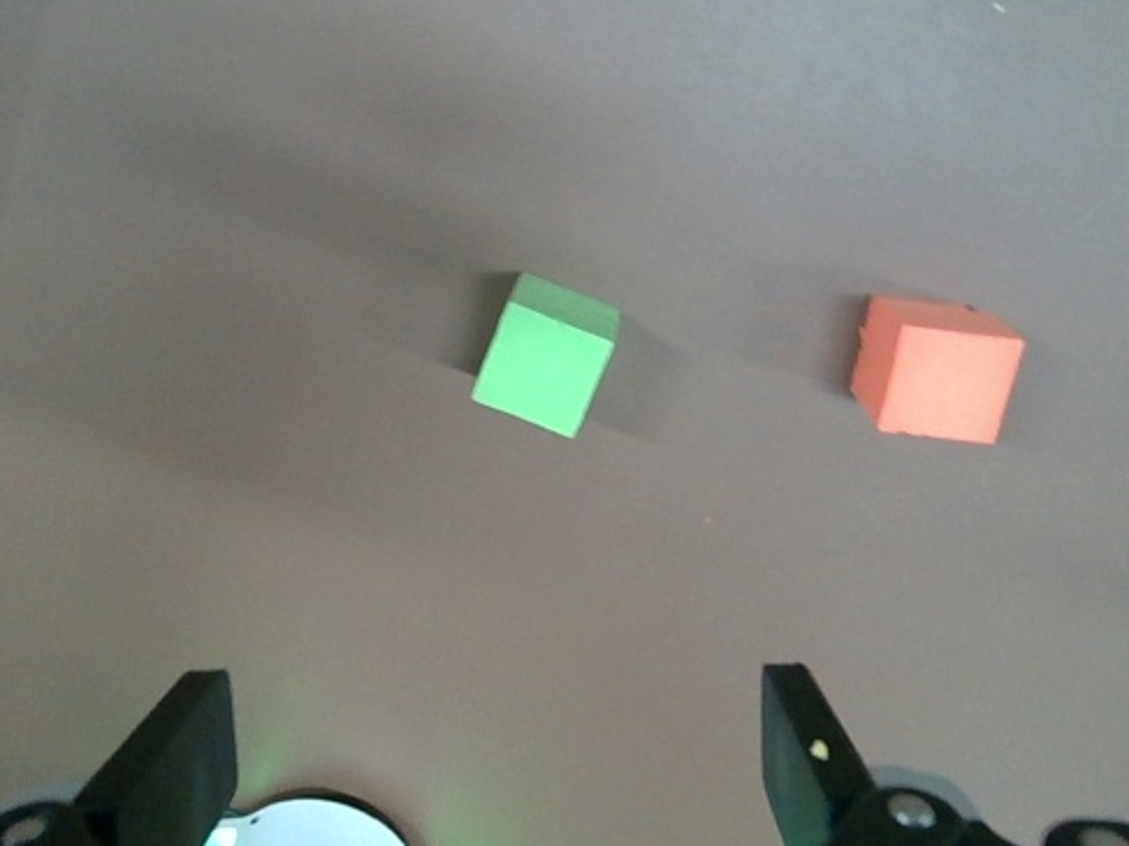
Question: Which side edge of the frame is the orange block at (937, 365) closest to: right or left?
[a] left
[b] right
Answer: b

Question: If the green cube at (550, 348) and the orange block at (937, 365) were accidentally swapped, on which side of the green cube at (550, 348) would the orange block at (937, 365) then be, left or right?
[a] right
[b] left
Answer: b

